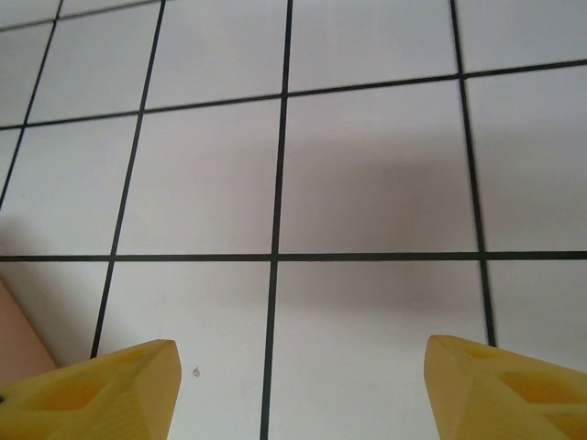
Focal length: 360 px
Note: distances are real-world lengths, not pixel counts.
Input: distance point (20, 201) and point (264, 415)
Answer in a sentence.
Output: Point (20, 201) and point (264, 415) are 0.216 m apart.
Input: Please estimate how far point (154, 364) lies from point (351, 306). Answer in a sentence.
Output: The vector from point (154, 364) to point (351, 306) has a length of 0.111 m.
Input: Tell me the distance from the camera to point (171, 399). Answer in a sentence.
Output: Point (171, 399) appears at a camera distance of 0.090 m.
